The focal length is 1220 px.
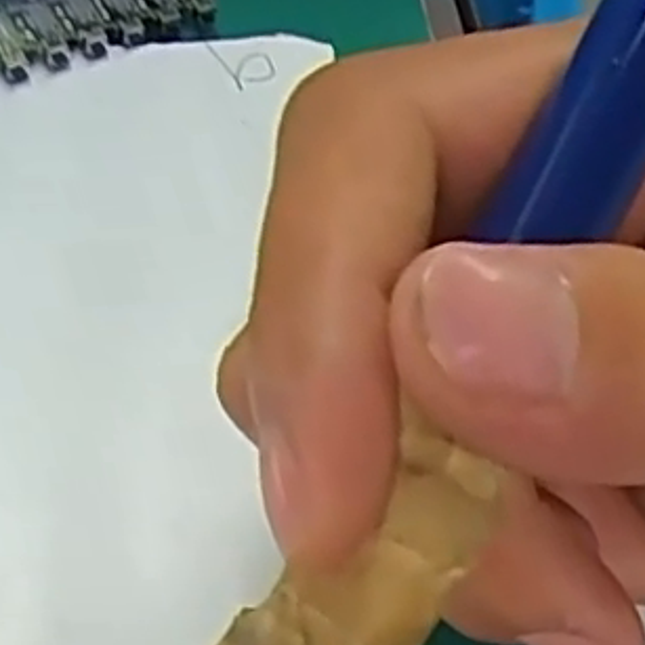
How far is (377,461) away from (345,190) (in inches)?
1.13

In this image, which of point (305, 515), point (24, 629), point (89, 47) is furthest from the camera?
point (89, 47)

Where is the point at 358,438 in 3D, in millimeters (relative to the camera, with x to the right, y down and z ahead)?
(4, 11, 120)

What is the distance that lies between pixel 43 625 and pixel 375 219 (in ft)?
0.332

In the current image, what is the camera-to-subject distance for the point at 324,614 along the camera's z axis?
0.407 ft

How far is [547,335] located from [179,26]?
234mm

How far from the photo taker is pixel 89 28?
0.320m

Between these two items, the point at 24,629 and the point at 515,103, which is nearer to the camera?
the point at 515,103

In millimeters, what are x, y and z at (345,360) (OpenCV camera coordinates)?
(2, 4, 121)

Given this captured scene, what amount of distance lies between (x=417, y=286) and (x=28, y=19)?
232 millimetres

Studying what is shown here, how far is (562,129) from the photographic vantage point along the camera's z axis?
137 mm

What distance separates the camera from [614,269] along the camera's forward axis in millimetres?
124

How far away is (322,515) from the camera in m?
0.119

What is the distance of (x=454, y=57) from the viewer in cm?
14.1

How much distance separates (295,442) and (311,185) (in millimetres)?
28

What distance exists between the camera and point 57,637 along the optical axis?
0.190 meters

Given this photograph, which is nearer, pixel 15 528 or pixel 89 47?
pixel 15 528

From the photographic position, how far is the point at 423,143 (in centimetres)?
13.3

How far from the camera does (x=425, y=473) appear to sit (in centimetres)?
12.5

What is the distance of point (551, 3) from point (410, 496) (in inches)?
59.77

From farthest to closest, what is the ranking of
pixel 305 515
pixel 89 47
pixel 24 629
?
pixel 89 47 > pixel 24 629 > pixel 305 515

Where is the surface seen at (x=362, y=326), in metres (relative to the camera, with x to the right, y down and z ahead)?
(0.004, 0.000, 0.122)

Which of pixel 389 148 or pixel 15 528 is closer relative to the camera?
pixel 389 148
